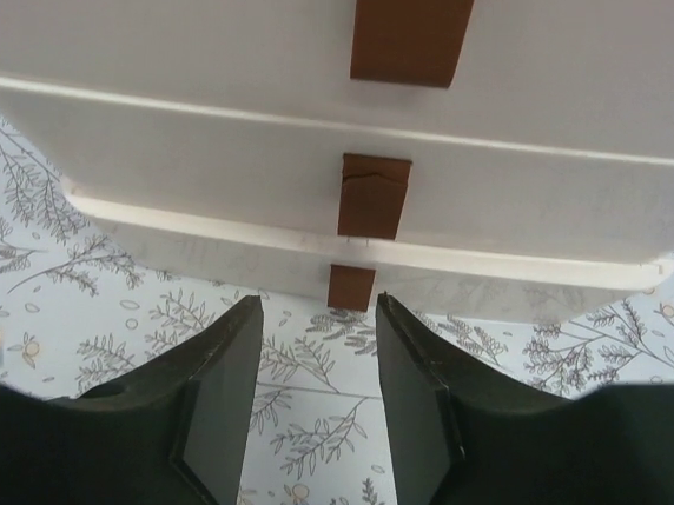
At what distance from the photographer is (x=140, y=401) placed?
0.064 metres

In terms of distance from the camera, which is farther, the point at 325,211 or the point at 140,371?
the point at 325,211

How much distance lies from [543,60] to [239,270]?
0.174 metres

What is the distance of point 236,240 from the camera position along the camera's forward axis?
19.5 centimetres

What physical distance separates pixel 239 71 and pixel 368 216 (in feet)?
0.203

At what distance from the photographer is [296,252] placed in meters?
0.196

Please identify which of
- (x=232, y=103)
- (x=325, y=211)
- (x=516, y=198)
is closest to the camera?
(x=232, y=103)

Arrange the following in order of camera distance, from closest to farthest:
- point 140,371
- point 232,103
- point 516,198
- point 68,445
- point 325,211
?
point 68,445 < point 140,371 < point 232,103 < point 516,198 < point 325,211

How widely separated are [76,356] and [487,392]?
0.244 metres

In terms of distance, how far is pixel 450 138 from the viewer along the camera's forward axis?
0.123 meters

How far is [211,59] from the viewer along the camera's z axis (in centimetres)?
10.6

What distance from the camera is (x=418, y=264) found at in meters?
0.193

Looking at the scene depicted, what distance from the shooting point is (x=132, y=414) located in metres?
0.051

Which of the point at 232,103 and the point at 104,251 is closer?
the point at 232,103

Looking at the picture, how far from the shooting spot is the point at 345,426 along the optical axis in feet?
0.792

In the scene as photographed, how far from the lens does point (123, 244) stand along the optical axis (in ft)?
0.755

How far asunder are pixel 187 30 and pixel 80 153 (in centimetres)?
8.1

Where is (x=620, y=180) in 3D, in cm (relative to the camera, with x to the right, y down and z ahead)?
(8.1, -2.1, 13.4)

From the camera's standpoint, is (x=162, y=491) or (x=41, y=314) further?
(x=41, y=314)

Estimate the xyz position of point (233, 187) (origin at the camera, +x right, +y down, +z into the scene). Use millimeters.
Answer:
(-37, -23, 163)

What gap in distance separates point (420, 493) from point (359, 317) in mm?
178

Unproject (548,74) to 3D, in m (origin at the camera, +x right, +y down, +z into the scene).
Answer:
(0.045, -0.038, 0.099)

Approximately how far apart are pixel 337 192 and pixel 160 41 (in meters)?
0.072
